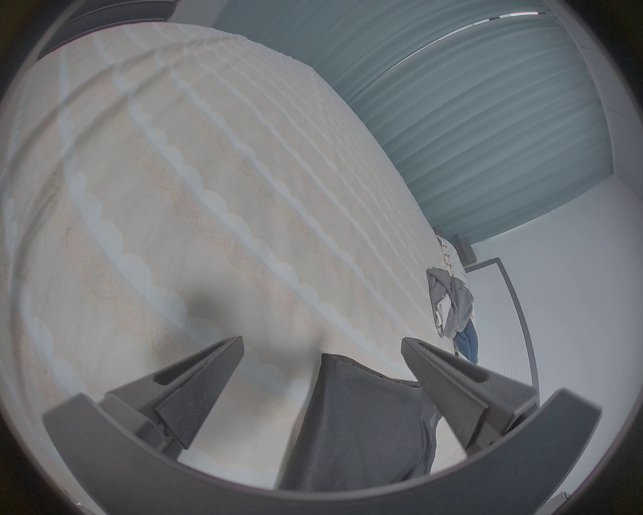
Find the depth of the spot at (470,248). 135.5 cm
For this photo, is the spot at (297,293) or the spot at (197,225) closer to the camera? The spot at (197,225)
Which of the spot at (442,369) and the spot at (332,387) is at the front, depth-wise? The spot at (442,369)
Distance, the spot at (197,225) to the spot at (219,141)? 10.1 cm
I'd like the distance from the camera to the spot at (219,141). 14.1 cm
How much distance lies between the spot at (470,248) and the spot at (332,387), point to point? 190.9 cm
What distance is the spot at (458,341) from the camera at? 56.9 cm
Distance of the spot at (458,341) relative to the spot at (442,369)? 80.1 cm
